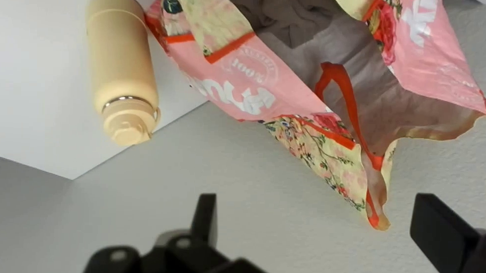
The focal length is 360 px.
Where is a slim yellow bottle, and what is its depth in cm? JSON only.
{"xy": [122, 76], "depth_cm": 49.9}
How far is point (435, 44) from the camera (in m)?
0.43
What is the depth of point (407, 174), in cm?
59.2
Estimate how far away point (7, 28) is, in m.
0.58
